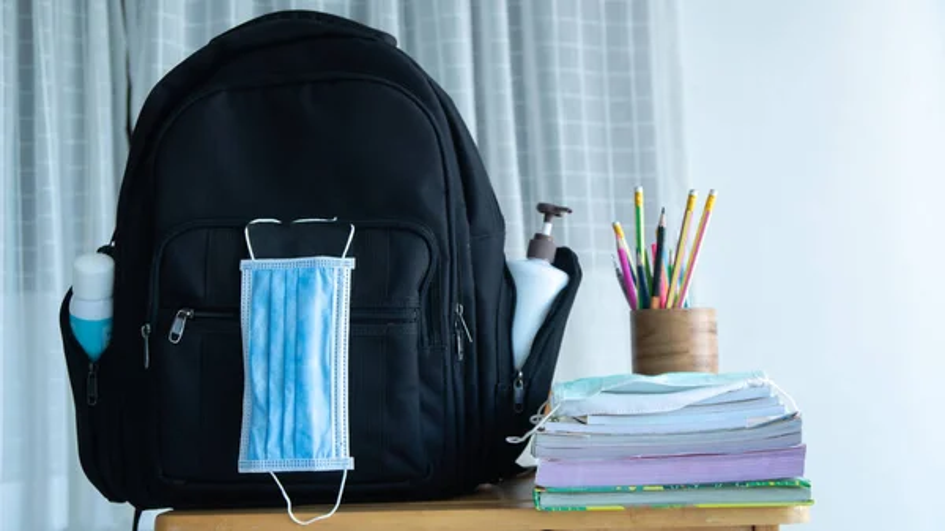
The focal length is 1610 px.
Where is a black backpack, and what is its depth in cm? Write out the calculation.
Location: (405, 276)
Edges: (301, 498), (315, 16)
Size in the image = sqrt((315 - 301)^2 + (498 - 16)^2) = 482 px
Actual size ≈ 43.1 cm
Distance = focal length * actual size / size in the image = 1610 * 43.1 / 482 = 144.0 cm
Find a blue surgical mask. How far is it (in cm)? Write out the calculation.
Location: (295, 366)
Edges: (295, 259), (295, 520)
Size in the image = 520 - 259 = 261 px
Actual size ≈ 22.2 cm
Distance = focal length * actual size / size in the image = 1610 * 22.2 / 261 = 136.9 cm
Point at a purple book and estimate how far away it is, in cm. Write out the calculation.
Location: (671, 470)
Edges: (536, 476), (800, 464)
Size in the image = sqrt((800 - 536)^2 + (476 - 464)^2) = 264 px
Actual size ≈ 21.4 cm
Distance = focal length * actual size / size in the image = 1610 * 21.4 / 264 = 130.5 cm
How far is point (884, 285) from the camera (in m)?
1.983
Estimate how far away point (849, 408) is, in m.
1.965
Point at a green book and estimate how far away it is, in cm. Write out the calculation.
Location: (674, 497)
Edges: (536, 500), (810, 493)
Size in the image = sqrt((810 - 536)^2 + (500 - 493)^2) = 274 px
Actual size ≈ 22.1 cm
Distance = focal length * actual size / size in the image = 1610 * 22.1 / 274 = 129.9 cm
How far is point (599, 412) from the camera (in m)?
1.321
